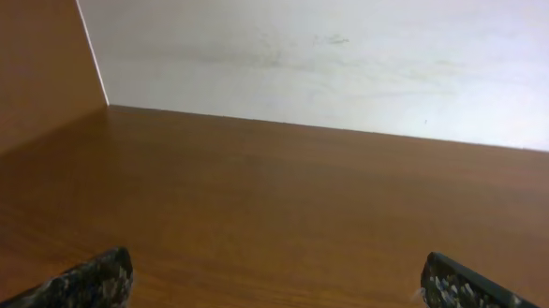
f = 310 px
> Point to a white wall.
(359, 65)
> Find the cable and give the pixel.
cable not found
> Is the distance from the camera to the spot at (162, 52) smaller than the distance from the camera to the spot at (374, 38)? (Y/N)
N
